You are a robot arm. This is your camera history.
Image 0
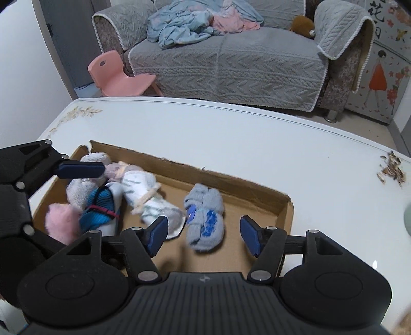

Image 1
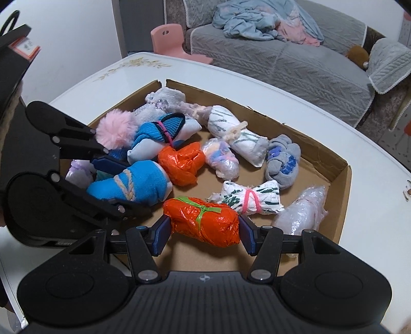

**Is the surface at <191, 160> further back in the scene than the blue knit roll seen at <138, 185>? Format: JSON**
{"answer": true}

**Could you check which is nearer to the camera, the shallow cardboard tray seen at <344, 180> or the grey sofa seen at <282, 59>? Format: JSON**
{"answer": "shallow cardboard tray"}

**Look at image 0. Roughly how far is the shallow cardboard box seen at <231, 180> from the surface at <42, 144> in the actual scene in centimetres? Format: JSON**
{"answer_cm": 20.1}

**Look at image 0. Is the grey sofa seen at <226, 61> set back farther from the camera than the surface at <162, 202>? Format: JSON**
{"answer": true}

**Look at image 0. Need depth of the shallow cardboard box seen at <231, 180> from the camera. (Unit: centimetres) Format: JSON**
{"answer_cm": 20.1}

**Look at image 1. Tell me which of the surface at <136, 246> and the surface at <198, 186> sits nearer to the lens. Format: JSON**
{"answer": "surface at <136, 246>"}

